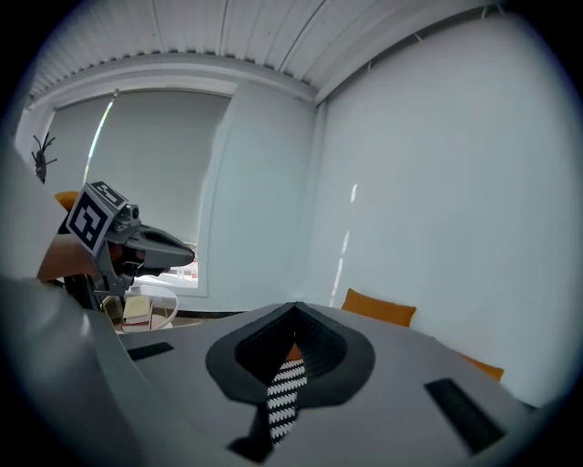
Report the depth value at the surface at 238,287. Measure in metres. 1.266 metres
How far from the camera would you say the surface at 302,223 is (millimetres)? 1355 millimetres
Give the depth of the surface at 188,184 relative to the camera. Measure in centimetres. 111.2 centimetres
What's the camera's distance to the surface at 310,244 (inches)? 51.6 inches
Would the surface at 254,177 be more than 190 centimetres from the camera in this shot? no
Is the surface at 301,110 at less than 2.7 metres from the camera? yes
